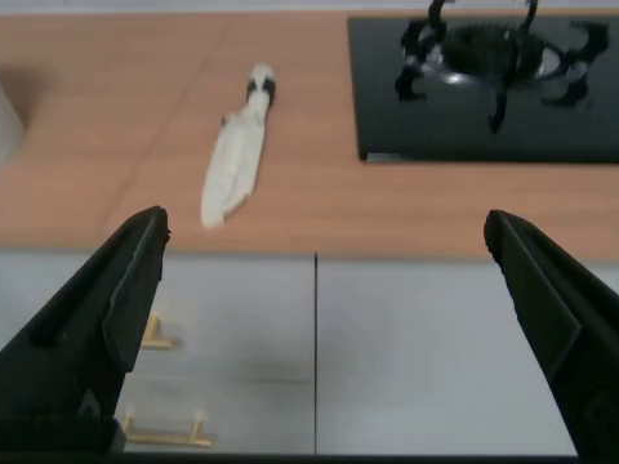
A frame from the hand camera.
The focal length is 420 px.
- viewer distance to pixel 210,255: 12 inches.
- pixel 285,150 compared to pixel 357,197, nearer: Pixel 357,197.
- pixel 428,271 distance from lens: 13 inches.
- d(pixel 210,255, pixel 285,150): 4 inches.
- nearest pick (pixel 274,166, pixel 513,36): Pixel 274,166.
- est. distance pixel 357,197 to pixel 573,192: 6 inches.
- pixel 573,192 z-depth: 12 inches.
